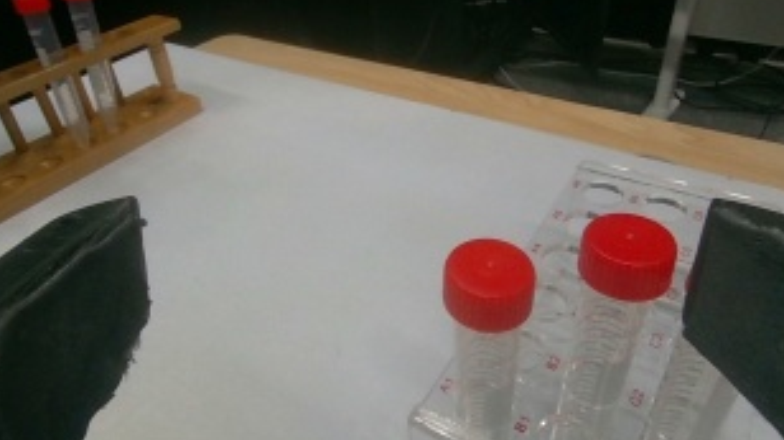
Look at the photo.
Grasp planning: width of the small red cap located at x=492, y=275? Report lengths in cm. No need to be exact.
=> 2cm
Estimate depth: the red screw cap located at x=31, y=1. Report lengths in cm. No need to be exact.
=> 37cm
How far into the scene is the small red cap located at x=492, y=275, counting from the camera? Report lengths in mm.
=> 124mm
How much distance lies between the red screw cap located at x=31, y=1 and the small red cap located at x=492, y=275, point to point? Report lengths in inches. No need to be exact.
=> 15in
